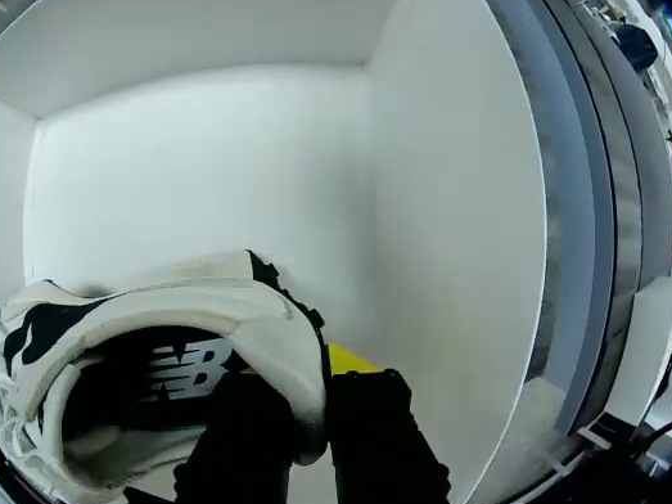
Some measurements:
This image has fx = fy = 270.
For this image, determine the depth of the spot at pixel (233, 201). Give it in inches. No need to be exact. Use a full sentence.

The spot at pixel (233, 201) lies at roughly 7 inches from the camera.

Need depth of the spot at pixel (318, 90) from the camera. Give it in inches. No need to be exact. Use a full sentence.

Measured from the camera, the spot at pixel (318, 90) is 7 inches away.

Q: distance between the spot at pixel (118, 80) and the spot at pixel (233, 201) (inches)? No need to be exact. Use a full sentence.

The spot at pixel (118, 80) and the spot at pixel (233, 201) sit about 7 inches from each other.

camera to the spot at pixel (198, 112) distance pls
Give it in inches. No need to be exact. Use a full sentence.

The spot at pixel (198, 112) appears at a camera distance of 7 inches.

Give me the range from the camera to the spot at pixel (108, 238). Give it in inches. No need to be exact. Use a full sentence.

The camera's distance to the spot at pixel (108, 238) comes out to 6 inches.

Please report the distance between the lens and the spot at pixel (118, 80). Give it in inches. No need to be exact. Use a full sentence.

The spot at pixel (118, 80) has a depth from the camera of 6 inches.

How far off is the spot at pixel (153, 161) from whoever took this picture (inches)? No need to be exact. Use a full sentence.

In camera coordinates, the spot at pixel (153, 161) has a depth of 7 inches.

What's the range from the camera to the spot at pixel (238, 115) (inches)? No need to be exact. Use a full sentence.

The camera's distance to the spot at pixel (238, 115) comes out to 7 inches.

